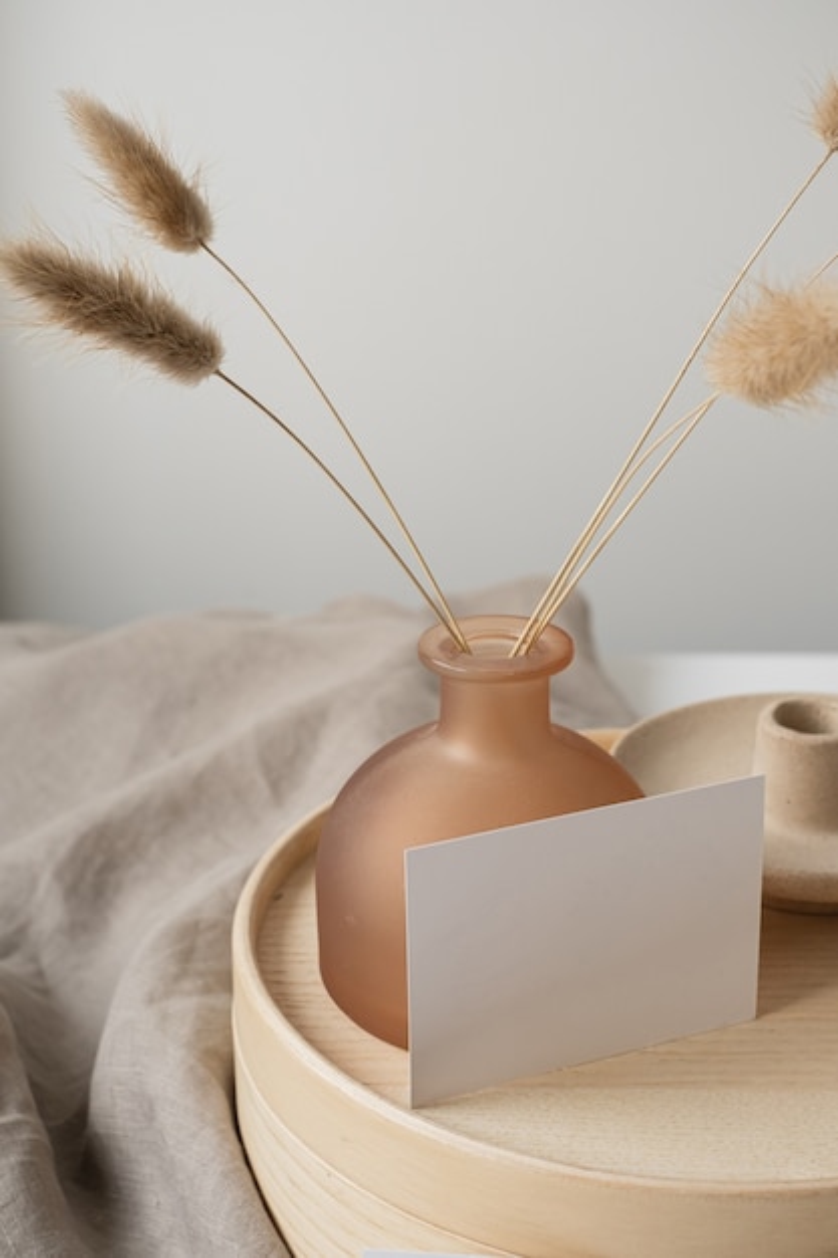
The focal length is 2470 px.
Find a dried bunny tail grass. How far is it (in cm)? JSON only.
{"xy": [141, 175], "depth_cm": 51.3}
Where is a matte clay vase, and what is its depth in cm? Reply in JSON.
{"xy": [445, 800], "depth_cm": 54.1}
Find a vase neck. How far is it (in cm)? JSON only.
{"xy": [495, 682], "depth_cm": 53.7}
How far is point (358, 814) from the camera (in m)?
0.550
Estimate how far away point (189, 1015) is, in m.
0.630
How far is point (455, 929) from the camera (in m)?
0.511
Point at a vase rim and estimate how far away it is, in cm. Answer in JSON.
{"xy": [495, 650], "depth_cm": 55.6}
